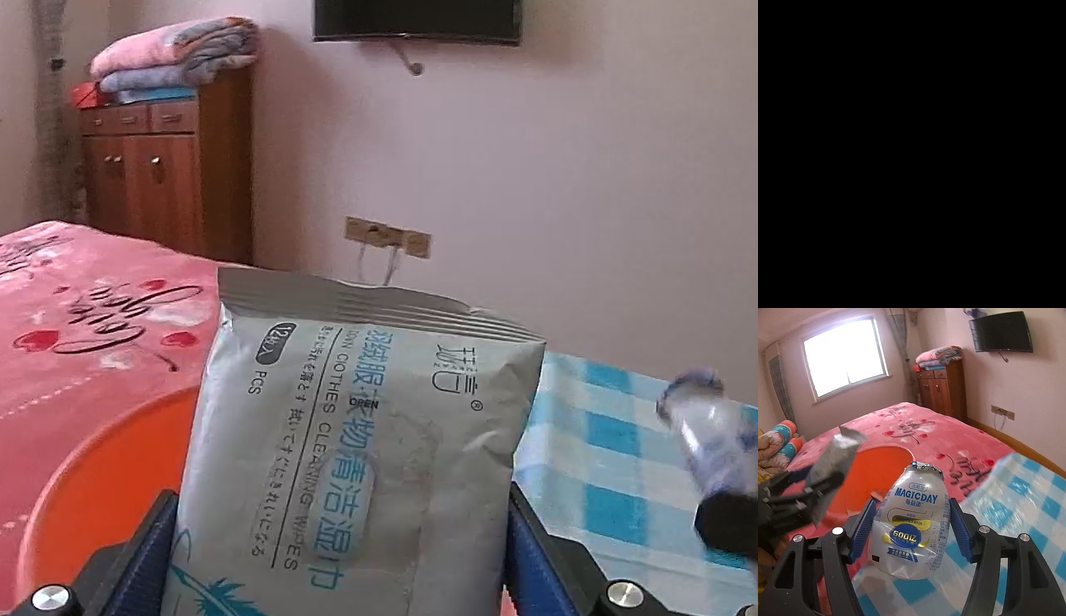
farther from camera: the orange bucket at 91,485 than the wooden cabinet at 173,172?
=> no
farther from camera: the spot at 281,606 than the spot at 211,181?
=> no
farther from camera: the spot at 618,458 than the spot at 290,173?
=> no
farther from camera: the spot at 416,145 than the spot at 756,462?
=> yes
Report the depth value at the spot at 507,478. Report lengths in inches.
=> 4.3 inches
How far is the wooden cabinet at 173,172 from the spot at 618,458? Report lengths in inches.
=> 74.6 inches
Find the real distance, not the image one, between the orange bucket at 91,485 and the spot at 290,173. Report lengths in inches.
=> 73.8 inches
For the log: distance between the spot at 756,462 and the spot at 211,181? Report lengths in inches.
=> 77.6 inches
